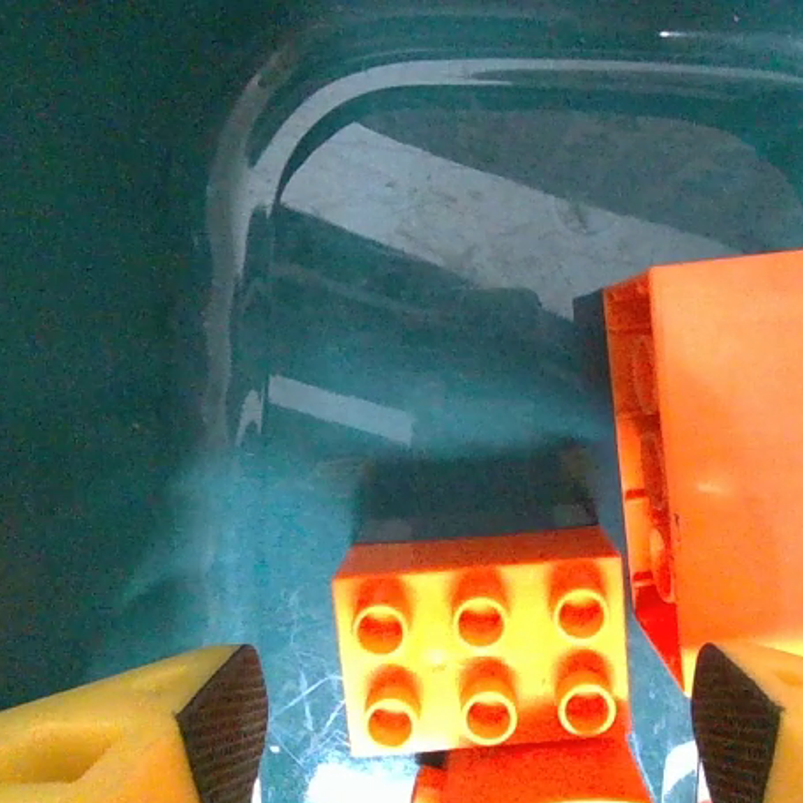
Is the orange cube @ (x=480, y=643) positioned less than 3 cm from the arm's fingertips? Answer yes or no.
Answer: yes
